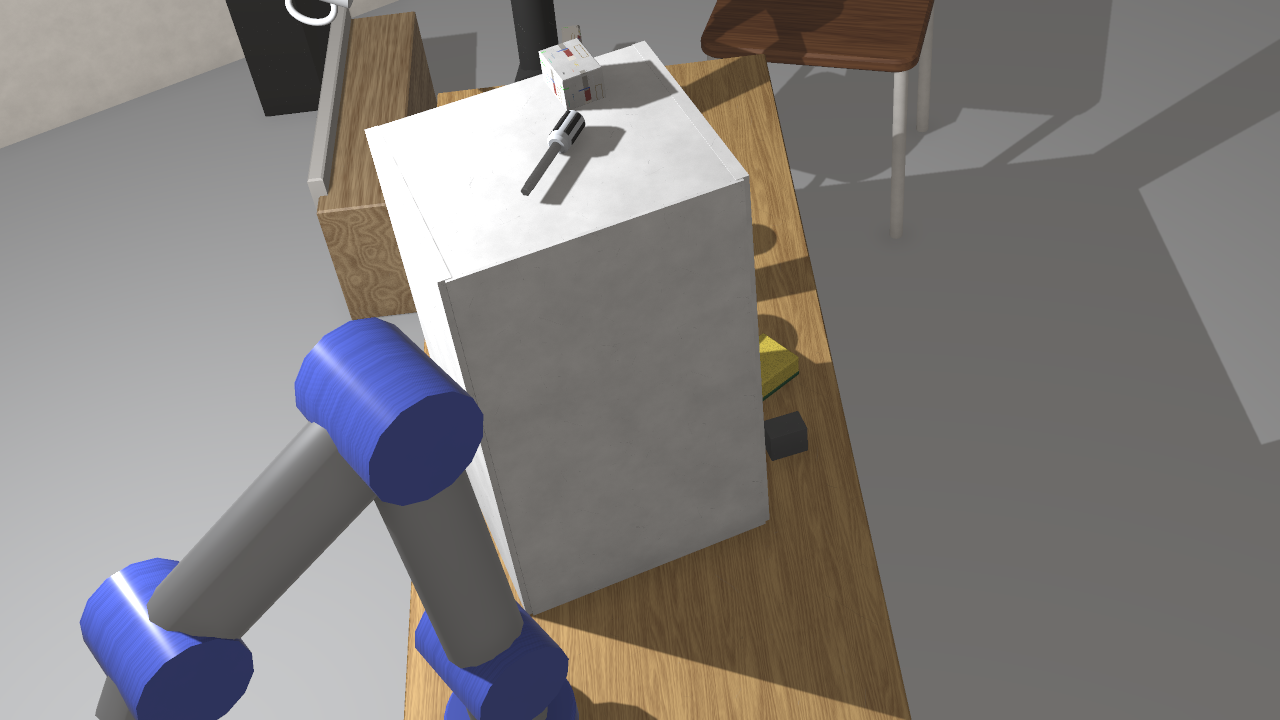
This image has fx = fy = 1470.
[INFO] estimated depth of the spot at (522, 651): 1.42 metres.
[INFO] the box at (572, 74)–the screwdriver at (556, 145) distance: 0.09 metres.
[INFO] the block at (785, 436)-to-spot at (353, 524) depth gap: 0.98 metres.
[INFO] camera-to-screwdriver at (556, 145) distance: 1.42 metres.
